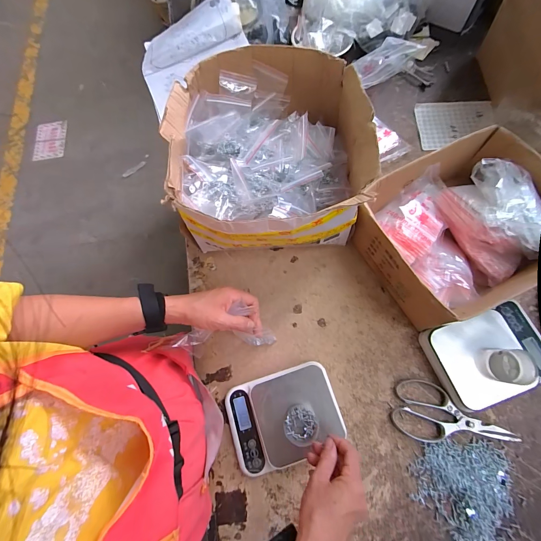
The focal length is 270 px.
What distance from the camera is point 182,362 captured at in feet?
1.551

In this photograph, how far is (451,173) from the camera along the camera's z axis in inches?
23.47

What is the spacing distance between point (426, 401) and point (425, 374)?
0.045 metres

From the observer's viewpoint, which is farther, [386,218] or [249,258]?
[249,258]

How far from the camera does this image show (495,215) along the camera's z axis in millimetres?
479

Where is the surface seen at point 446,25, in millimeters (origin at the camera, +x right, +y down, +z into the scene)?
(501, -694, 770)

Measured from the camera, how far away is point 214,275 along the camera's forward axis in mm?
596

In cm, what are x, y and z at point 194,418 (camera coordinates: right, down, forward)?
(-11.6, 22.5, 41.8)

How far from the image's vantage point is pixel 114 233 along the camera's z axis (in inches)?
70.22

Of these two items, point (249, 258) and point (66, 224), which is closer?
point (249, 258)

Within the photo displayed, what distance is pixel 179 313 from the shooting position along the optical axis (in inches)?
16.31

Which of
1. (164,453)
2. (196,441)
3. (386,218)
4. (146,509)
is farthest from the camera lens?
(386,218)

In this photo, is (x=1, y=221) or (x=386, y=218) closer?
(x=386, y=218)

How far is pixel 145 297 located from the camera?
0.408 meters

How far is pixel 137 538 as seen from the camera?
211 millimetres

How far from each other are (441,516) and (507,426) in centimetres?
18.6

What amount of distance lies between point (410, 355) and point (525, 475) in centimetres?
24.7

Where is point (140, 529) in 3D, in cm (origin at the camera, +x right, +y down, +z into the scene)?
(-10.3, 20.5, 21.8)

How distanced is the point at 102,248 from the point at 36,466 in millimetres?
1840

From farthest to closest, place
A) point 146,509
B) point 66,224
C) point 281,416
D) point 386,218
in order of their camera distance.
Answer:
point 66,224 > point 386,218 > point 281,416 > point 146,509

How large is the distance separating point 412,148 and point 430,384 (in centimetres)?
52.8

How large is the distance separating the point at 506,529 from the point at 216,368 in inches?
21.21

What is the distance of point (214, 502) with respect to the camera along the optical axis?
47.3 centimetres
